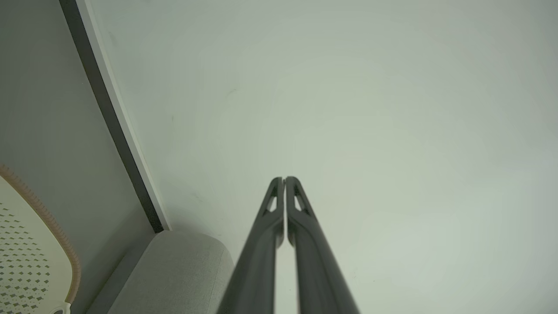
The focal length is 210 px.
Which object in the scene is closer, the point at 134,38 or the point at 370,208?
the point at 134,38

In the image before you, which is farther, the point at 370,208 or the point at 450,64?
the point at 370,208

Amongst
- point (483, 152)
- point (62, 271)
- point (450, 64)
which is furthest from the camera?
point (483, 152)

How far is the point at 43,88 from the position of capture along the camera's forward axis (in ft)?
1.325

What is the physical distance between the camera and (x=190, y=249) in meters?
0.591

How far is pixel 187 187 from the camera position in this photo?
0.714 meters

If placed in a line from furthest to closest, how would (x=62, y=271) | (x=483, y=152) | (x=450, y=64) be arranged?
(x=483, y=152), (x=450, y=64), (x=62, y=271)

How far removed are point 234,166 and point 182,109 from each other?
8.55 inches

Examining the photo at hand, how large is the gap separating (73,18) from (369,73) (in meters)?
0.669

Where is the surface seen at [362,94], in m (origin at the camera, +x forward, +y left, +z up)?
(0.514, -0.205, 0.135)

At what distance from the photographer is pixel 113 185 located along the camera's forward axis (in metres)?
0.597

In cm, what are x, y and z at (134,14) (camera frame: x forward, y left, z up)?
(45.2, 30.7, 29.6)

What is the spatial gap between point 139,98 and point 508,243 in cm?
122.4

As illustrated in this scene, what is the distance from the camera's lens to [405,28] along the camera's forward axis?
1.412 feet

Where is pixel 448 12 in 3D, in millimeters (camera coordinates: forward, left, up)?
(403, -337, 271)

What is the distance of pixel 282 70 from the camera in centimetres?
49.8

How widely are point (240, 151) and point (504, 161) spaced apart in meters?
0.709

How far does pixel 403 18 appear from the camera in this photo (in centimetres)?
42.1

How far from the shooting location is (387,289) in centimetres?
89.8

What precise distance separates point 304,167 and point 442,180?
1.315 feet

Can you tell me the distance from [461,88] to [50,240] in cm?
84.2

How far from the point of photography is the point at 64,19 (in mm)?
434

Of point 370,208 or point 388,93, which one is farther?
point 370,208
